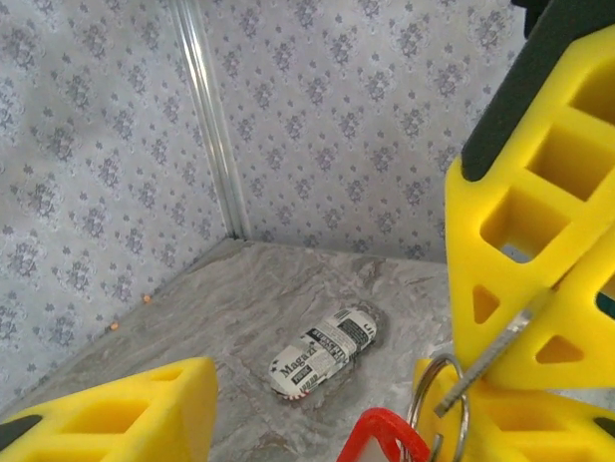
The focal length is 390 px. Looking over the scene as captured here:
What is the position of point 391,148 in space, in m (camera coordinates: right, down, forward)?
(0.151, -0.149, 0.704)

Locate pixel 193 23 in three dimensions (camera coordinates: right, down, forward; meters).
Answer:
(-0.218, -0.398, 0.746)

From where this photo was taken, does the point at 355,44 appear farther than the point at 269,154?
No

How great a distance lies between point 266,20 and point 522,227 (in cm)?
73.8

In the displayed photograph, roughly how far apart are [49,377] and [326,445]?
438 millimetres

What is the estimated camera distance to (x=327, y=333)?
0.503m

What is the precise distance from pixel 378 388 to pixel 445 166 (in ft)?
1.308

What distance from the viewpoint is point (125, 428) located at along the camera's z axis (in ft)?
0.233

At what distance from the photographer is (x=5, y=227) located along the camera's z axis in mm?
523

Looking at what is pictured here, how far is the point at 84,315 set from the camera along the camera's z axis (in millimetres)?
630

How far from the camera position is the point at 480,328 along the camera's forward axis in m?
0.067

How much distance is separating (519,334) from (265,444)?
42.2 centimetres

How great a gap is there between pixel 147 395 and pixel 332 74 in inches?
27.34

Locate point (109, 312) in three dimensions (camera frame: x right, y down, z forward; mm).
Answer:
(-341, 141, 671)

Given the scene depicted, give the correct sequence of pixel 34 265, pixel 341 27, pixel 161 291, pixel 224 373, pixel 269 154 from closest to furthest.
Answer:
pixel 224 373 < pixel 34 265 < pixel 341 27 < pixel 161 291 < pixel 269 154

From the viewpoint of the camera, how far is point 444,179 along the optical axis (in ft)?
2.254

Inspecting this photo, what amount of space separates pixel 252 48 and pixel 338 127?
220 mm

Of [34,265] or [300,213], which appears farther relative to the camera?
[300,213]

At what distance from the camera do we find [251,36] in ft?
2.373

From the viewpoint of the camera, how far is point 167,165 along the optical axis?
2.500ft

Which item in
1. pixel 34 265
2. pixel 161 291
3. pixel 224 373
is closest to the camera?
pixel 224 373

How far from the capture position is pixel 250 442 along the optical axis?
42.2 centimetres
